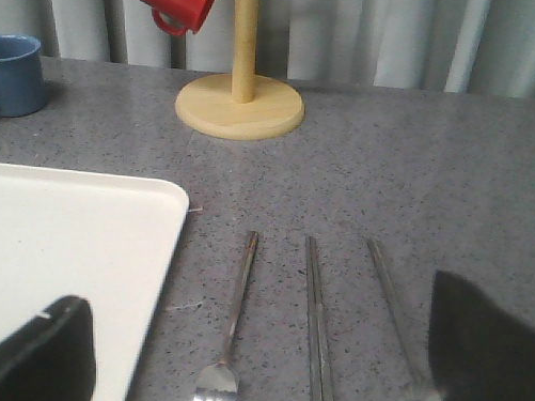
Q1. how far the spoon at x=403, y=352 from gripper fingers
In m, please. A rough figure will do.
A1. Measured at the fingertips, my distance to the spoon at x=403, y=352 is 0.26 metres.

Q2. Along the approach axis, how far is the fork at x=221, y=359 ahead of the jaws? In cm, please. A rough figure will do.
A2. To be level with the fork at x=221, y=359, the gripper must still advance 17 centimetres.

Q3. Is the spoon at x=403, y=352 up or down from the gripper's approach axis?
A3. In gripper coordinates, pointing straight at the spoon at x=403, y=352 requires the gripper to move down.

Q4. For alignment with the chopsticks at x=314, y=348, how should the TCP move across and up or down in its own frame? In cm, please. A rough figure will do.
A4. Aligning the claw with the chopsticks at x=314, y=348 in the tool frame takes 3 centimetres right and 15 centimetres down.

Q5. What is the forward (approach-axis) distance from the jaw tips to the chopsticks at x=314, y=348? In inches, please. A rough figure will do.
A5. To be level with the chopsticks at x=314, y=348, the gripper must still advance 7 inches.

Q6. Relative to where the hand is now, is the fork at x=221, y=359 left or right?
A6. The fork at x=221, y=359 is positioned to the gripper's left.

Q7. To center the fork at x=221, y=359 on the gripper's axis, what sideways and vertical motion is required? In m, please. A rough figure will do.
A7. Aligning the claw with the fork at x=221, y=359 in gripper coordinates takes 0.03 metres left and 0.15 metres down.

